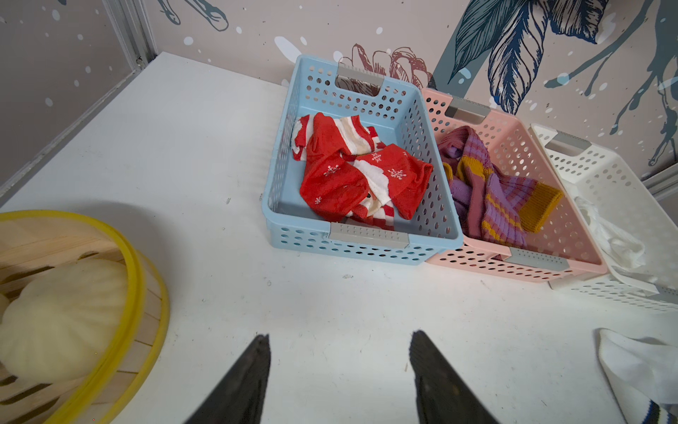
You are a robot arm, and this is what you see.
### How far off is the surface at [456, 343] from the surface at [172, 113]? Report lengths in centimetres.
approximately 48.5 centimetres

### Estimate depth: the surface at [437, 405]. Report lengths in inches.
approximately 2.8 inches

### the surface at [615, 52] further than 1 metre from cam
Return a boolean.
false

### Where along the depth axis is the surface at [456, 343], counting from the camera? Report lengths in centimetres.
approximately 27.9 centimetres

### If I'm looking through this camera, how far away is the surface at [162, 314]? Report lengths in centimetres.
approximately 21.1 centimetres

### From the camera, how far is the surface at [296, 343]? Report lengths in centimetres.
approximately 23.6 centimetres

